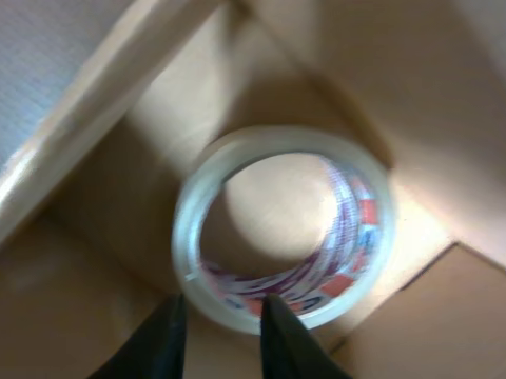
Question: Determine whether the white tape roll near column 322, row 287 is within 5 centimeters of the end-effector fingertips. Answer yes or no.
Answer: no

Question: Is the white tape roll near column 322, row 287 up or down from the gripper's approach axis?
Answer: down

